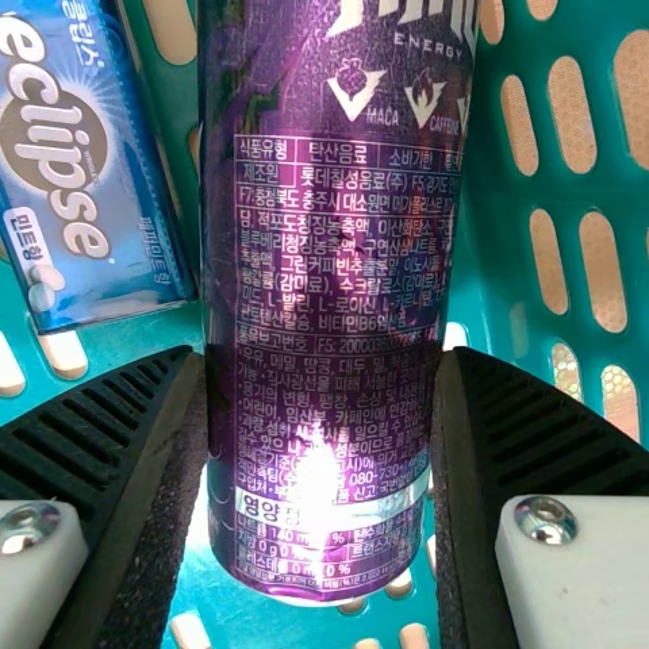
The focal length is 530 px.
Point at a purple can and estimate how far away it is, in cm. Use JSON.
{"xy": [330, 257], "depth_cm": 9.1}
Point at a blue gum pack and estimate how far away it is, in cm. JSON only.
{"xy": [66, 156], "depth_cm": 11.6}
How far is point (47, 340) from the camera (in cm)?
14.8
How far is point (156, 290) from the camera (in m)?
0.126
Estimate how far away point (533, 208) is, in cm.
12.8
